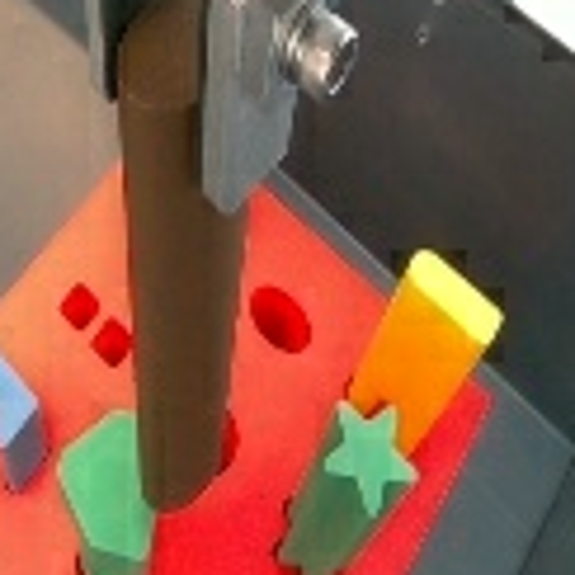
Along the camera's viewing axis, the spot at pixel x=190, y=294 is 18 centimeters out.
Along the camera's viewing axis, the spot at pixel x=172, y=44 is 14 centimeters out.
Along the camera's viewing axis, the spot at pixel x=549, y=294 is 45 centimeters out.
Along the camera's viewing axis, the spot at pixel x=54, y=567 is 34 centimeters out.
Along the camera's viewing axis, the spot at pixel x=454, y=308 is 32 centimeters out.
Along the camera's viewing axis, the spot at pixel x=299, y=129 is 50 centimeters out.
